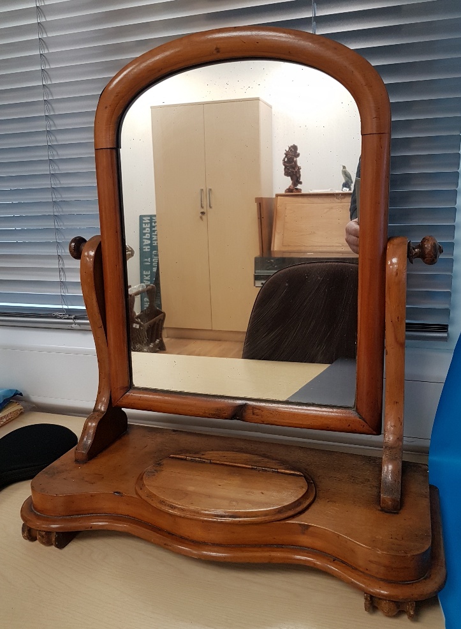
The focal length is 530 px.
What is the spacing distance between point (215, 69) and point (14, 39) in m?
0.54

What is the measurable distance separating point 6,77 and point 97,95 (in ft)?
0.73

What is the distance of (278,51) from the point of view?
2.10 ft

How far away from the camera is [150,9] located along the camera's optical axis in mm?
895

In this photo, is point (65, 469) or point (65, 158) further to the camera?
point (65, 158)

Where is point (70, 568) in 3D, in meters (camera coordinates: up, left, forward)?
(-0.33, 0.21, 0.68)

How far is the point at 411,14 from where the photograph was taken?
0.76 meters

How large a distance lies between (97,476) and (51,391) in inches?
17.1

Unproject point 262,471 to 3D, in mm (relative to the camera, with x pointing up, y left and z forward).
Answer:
(-209, -42, 703)

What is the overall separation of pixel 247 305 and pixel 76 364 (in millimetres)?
501

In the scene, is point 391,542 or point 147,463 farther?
point 147,463

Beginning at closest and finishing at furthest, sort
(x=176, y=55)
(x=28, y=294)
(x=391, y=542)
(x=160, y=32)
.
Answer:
(x=391, y=542) → (x=176, y=55) → (x=160, y=32) → (x=28, y=294)

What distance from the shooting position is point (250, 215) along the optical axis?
710mm

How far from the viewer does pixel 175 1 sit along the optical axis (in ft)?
2.87

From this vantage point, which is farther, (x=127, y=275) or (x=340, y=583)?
(x=127, y=275)

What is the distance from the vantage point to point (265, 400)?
727mm

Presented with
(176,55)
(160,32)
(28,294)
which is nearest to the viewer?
(176,55)

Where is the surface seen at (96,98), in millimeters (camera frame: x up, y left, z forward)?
(394, 245, 964)

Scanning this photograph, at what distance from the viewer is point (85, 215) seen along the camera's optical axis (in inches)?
40.6

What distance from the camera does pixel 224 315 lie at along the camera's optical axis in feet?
2.43

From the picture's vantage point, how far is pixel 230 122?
69cm

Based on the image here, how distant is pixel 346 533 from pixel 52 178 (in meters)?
0.83

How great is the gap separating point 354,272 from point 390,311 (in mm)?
79
